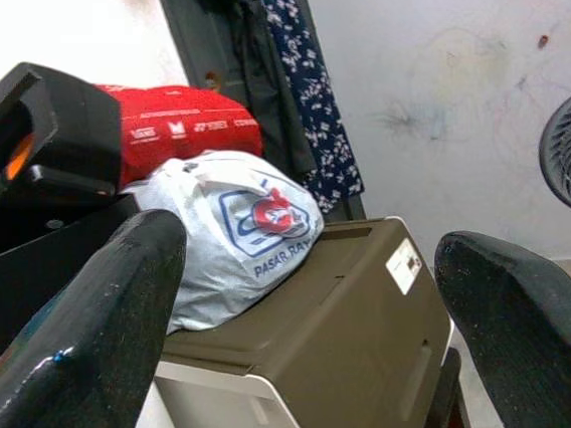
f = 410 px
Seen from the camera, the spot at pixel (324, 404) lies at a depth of 38.5 centimeters.
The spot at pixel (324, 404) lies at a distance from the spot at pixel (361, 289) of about 15.0 centimeters.
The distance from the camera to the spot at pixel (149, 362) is 8.0 centimeters.
